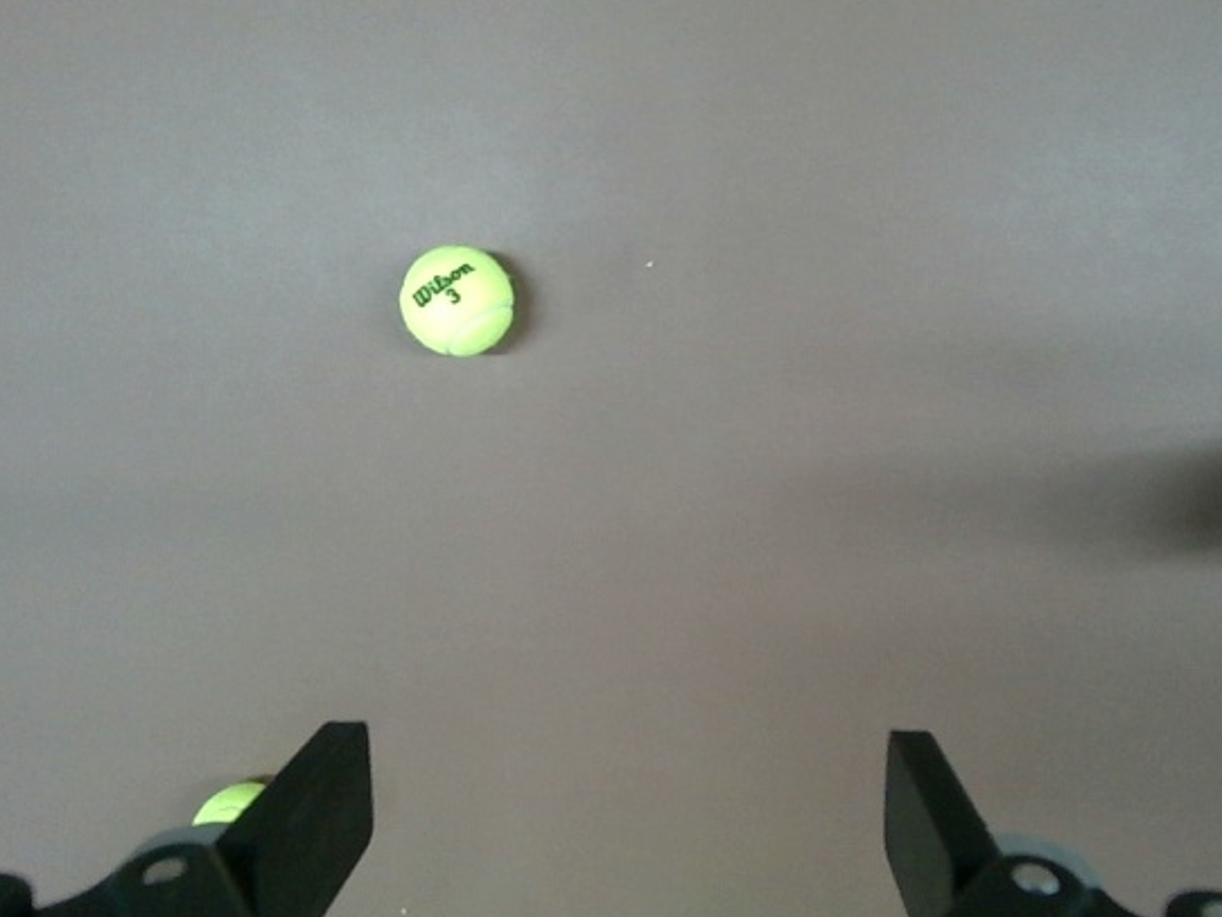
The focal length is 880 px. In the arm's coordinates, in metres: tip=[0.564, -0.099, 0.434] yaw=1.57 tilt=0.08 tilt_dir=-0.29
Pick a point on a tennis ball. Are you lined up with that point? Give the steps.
Tennis ball: at (459, 301)
Going straight down, the gripper lands at: (683, 436)
Gap right in the picture: about -0.131 m
Gap up in the picture: about 0.093 m
Picture right, in the arm's axes = (cos(yaw), sin(yaw)) = (cos(1.57), sin(1.57)) = (0.001, 1.000)
Picture up, in the arm's axes = (-sin(yaw), cos(yaw)) = (-1.000, 0.001)
Move = gap right * picture right + gap up * picture up = -0.131 * (0.001, 1.000) + 0.093 * (-1.000, 0.001) = (-0.093, -0.131) m
New position = tip + move = (0.564, -0.099) + (-0.093, -0.131) = (0.471, -0.230) m
Length of the move = sqrt((-0.093)^2 + (-0.131)^2) = 0.161 m
Lined up (within 0.02 m)? 0.161 >= 0.02, so no
